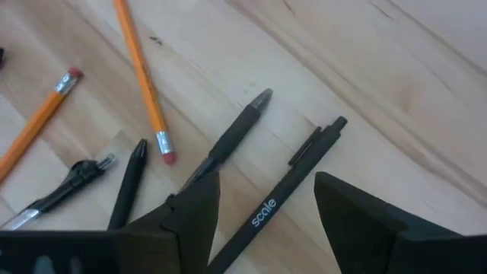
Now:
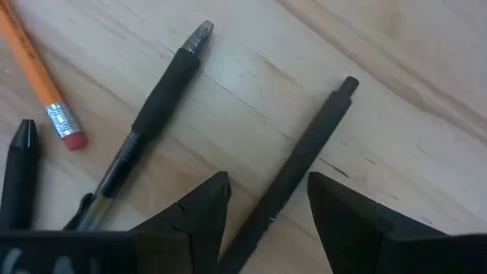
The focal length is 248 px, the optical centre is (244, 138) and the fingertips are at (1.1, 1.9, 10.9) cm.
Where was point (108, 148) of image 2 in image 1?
[189, 166]
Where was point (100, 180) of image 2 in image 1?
[181, 187]
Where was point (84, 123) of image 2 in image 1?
[176, 147]
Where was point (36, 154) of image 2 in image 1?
[143, 163]
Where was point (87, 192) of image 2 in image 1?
[170, 193]
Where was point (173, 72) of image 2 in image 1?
[240, 120]
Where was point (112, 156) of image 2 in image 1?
[192, 172]
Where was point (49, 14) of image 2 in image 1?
[168, 74]
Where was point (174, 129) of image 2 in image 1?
[236, 159]
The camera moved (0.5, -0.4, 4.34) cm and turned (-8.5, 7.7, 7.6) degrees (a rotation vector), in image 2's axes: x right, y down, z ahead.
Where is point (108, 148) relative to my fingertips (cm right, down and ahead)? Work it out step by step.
In image 1: (189, 166)
Lens distortion: small
Corrected for the turn = (189, 166) rotated by (8.5, -7.7, -7.6) degrees = (155, 139)
Disparity in x = 155 − 108 = 47 px
Pixels from centre = 155 − 244 = -89 px
Depth = (focal length × move right − pixels from centre × move ahead) ÷ disparity = (248 × 0.5 − (-89) × 4.34) ÷ 47 = (124 − (-386.26)) ÷ 47 = 510.26 ÷ 47 = 10.9 cm
Right of the camera = (x − centre x) × depth ÷ focal length = (108 − 244) × 10.9 ÷ 248 = -6.0 cm
Down from the camera = (y − centre y) × depth ÷ focal length = (148 − 138) × 10.9 ÷ 248 = 0.4 cm
From the fingertips = (right, down, depth) − fingertips = (-6.0, 0.4, 10.9) − (1.1, 1.9, 10.9) = (-7.1, -1.5, 0.0) cm
Is that point where the fingertips would close? no
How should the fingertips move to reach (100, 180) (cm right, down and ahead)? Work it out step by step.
In image 1: (181, 187)
Lens distortion: small
Corrected for the turn = (181, 187) rotated by (8.5, -7.7, -7.6) degrees = (151, 161)
Disparity in x = 151 − 100 = 51 px
Pixels from centre = 151 − 244 = -93 px
Depth = (focal length × move right − pixels from centre × move ahead) ÷ disparity = (248 × 0.5 − (-93) × 4.34) ÷ 51 = (124 − (-403.62)) ÷ 51 = 527.62 ÷ 51 = 10.3 cm
Right of the camera = (x − centre x) × depth ÷ focal length = (100 − 244) × 10.3 ÷ 248 = -6.0 cm
Down from the camera = (y − centre y) × depth ÷ focal length = (180 − 138) × 10.3 ÷ 248 = 1.7 cm
From the fingertips = (right, down, depth) − fingertips = (-6.0, 1.7, 10.3) − (1.1, 1.9, 10.9) = (-7.1, -0.2, -0.6) cm
Is that point where the fingertips would close? no
